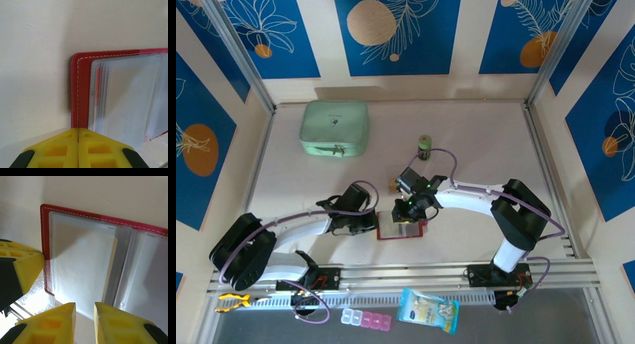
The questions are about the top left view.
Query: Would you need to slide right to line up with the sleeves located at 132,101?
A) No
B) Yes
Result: B
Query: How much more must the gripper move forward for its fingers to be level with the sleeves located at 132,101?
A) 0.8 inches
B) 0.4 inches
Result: A
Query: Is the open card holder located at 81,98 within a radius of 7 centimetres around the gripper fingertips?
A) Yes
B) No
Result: A
